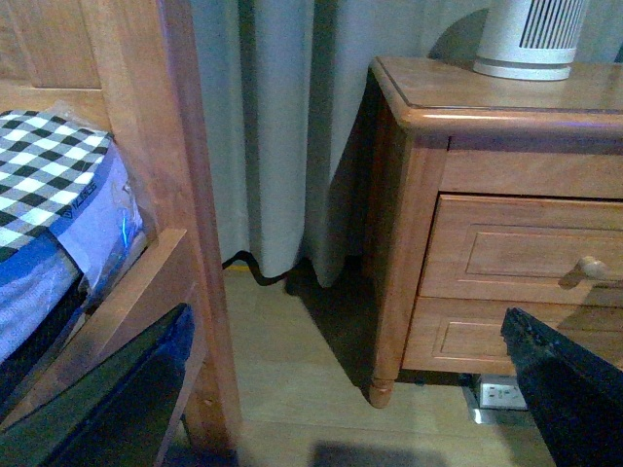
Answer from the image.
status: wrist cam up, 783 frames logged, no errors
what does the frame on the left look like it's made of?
Wood

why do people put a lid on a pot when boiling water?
It traps heat so the water boils faster.

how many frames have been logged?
783 frames

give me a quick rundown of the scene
A wooden piece with drawers stands on the right with a white ribbed cylindrical object on top, and a grey-blue curtain hangs behind. On the left is a wooden frame with a black and white checked cloth and something blue next to it. Dark gripper fingers show at the lower left and right.

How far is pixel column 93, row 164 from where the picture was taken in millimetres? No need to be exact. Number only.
271

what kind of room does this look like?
Looks like a bedroom

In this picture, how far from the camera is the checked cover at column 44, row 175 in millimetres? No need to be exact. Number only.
253

